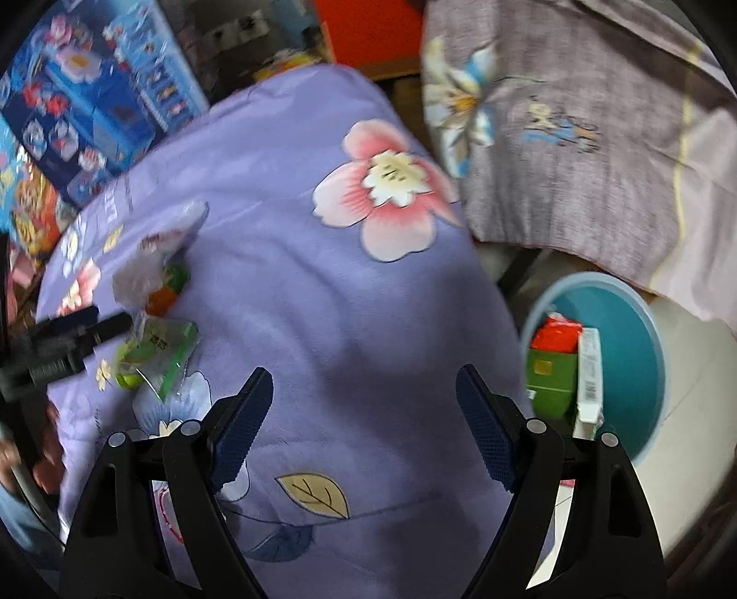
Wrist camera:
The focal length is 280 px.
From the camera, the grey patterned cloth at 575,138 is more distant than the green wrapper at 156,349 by 7.8 cm.
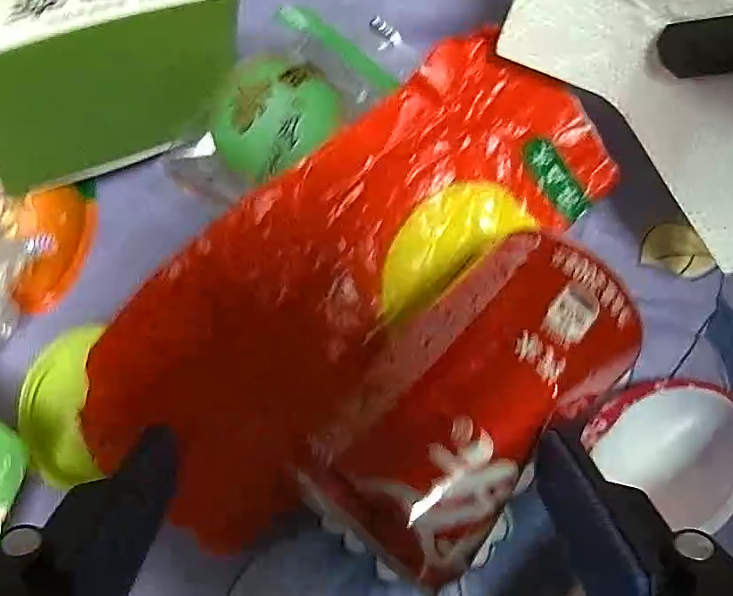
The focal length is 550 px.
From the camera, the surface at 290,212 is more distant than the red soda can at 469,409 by 3.6 cm.
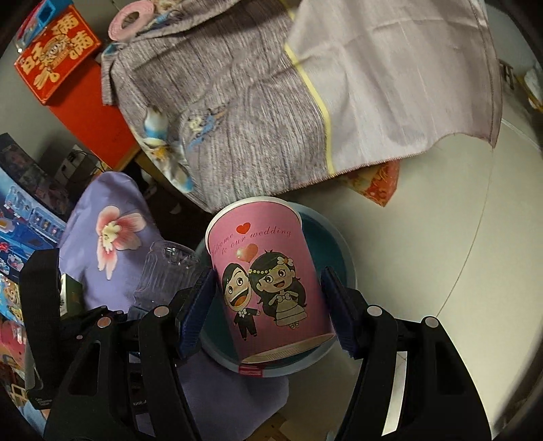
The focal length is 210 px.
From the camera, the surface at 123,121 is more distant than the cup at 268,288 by 38.0 cm.
